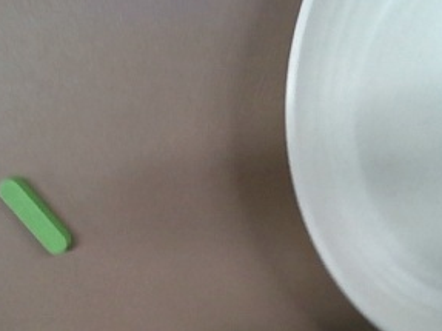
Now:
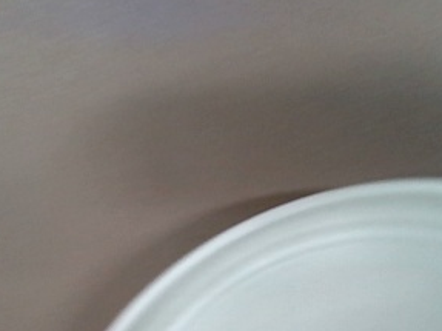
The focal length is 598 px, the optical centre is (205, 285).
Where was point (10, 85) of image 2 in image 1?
out of view
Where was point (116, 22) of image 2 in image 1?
out of view
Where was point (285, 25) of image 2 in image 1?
out of view
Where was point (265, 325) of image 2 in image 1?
out of view
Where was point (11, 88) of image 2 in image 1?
out of view
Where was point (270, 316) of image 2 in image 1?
out of view
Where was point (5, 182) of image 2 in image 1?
out of view
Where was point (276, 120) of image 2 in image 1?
out of view
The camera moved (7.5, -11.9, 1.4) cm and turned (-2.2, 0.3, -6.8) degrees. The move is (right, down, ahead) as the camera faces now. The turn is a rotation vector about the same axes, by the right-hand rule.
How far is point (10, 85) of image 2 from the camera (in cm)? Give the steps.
Same point in image 1: out of view, so can't triangulate
Depth by eye ≈ 16.4 cm
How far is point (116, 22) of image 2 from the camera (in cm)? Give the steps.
Same point in image 1: out of view, so can't triangulate
Depth by eye ≈ 15.9 cm
